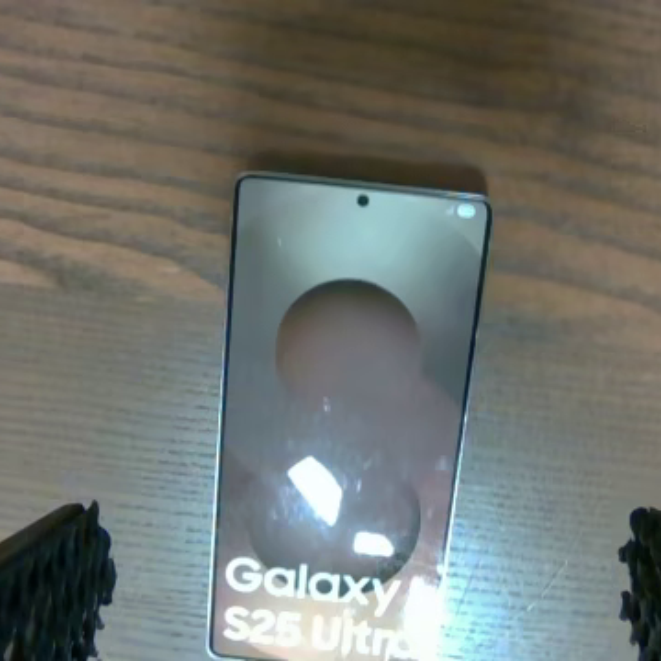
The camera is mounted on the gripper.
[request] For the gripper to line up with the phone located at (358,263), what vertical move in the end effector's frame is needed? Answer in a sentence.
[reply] Looking through the wrist camera, the vertical separation between the gripper's forward line and the phone is 1.1 centimetres up.
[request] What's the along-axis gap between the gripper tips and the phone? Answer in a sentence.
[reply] Moving straight along its axis, the tool tip reaches the level of the phone after 10.1 centimetres.
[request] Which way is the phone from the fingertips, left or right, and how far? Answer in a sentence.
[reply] The left-right offset of the phone with respect to the end effector is 0.6 centimetres to the left.
